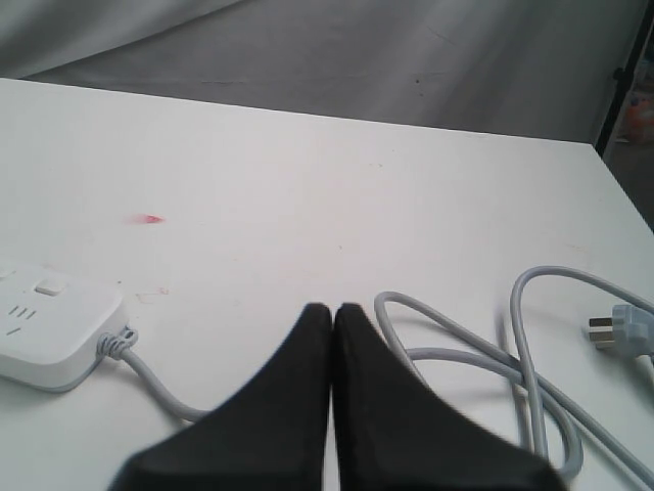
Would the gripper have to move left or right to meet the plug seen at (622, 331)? Right.
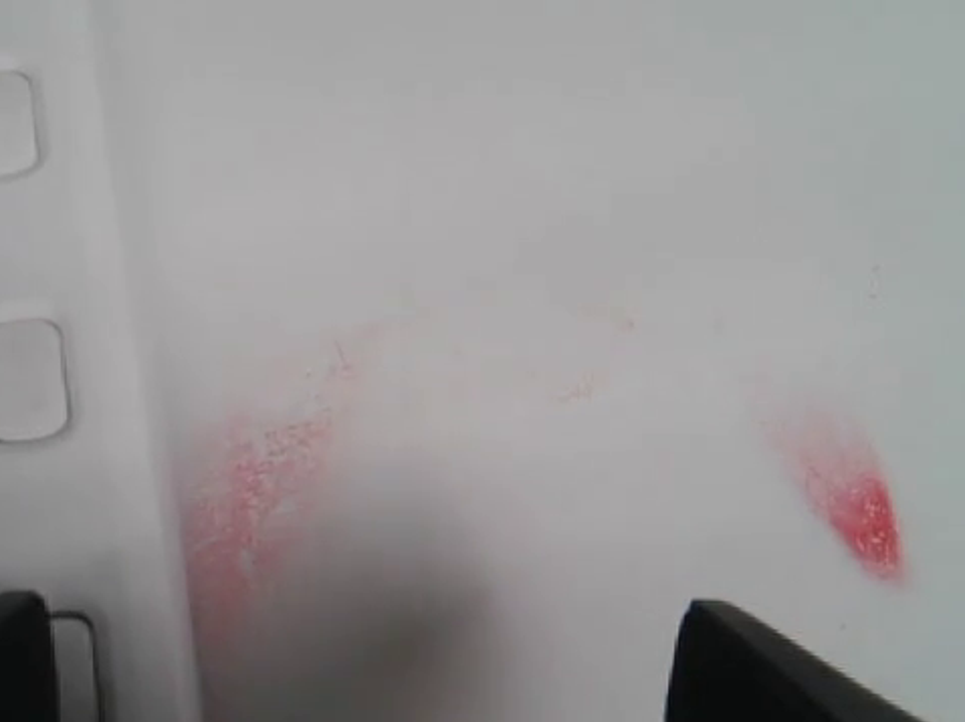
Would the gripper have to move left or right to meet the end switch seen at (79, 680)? Left.
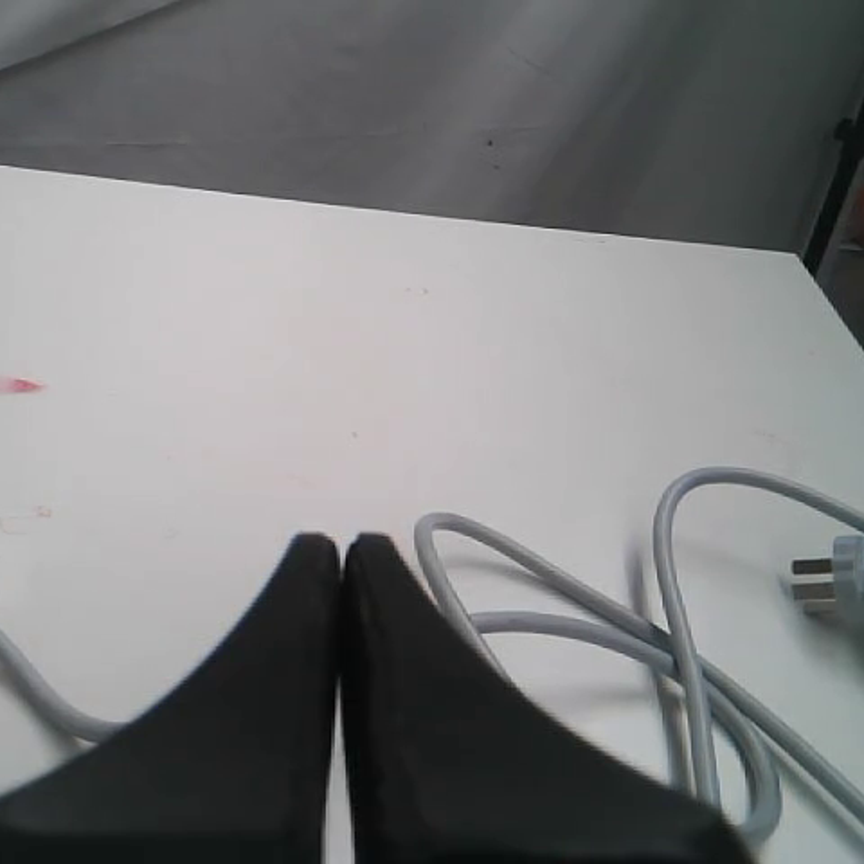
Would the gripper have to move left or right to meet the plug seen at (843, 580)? Right.
